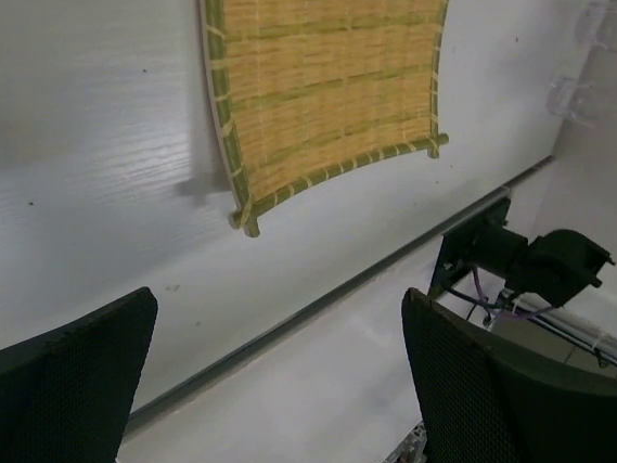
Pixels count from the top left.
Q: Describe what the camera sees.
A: A yellow woven mat with a green printed border lies on a white tabletop, with two dark gripper fingers in the foreground and a black device with cables beyond the table edge.
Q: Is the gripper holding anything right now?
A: No, it's empty
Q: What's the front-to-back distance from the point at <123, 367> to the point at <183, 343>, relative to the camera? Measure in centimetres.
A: 16.2cm
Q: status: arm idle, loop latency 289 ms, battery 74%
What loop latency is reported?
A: 289 ms
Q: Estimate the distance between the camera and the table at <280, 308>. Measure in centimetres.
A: 34.4cm
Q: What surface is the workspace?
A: A white tabletop
